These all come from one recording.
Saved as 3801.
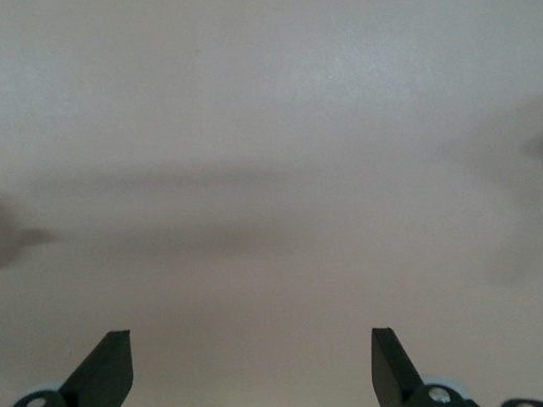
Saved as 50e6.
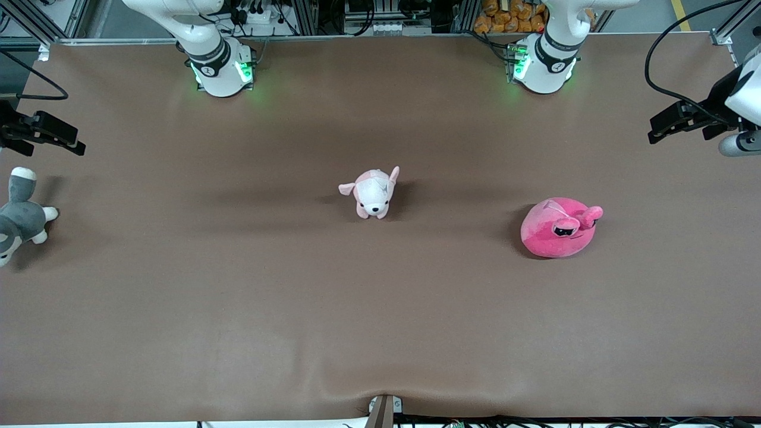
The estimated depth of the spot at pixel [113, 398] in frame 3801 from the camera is 13.7 cm.
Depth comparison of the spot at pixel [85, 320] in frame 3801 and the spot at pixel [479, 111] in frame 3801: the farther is the spot at pixel [85, 320] in frame 3801.
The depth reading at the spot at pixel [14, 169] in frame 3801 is 62.5 cm.
